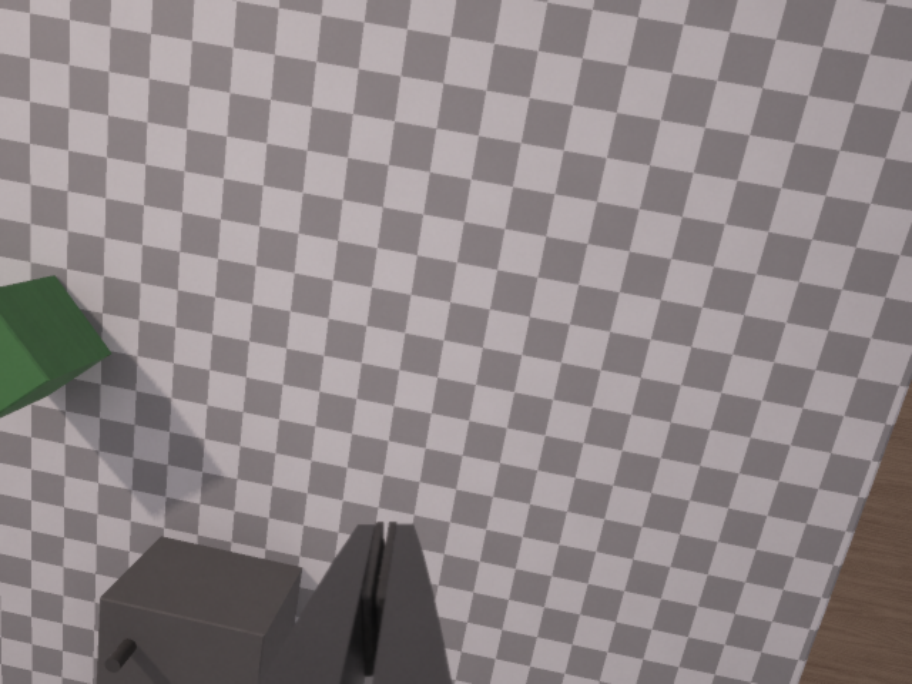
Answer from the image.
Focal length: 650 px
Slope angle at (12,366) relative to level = 0°
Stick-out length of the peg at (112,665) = 1 cm
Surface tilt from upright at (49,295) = 0°
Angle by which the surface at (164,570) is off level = 90°
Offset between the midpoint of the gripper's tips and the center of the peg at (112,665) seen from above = 13 cm
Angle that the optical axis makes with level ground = 75°
